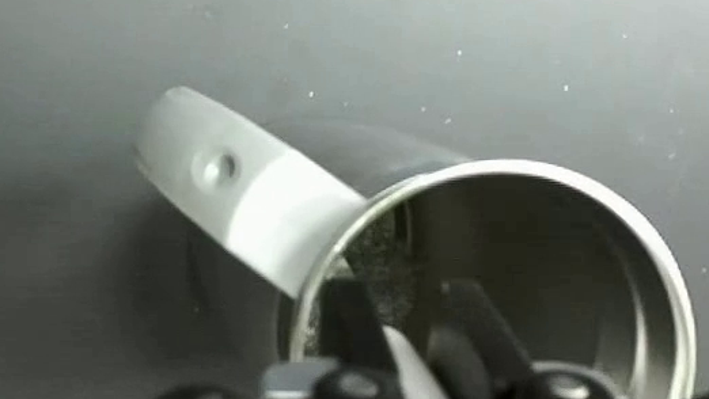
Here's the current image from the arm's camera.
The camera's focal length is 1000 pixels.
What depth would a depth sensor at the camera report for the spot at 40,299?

Roughly 41.1 centimetres.

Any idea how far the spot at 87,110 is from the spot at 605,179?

Roughly 23.0 centimetres.

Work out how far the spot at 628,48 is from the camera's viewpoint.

Roughly 45.9 centimetres.

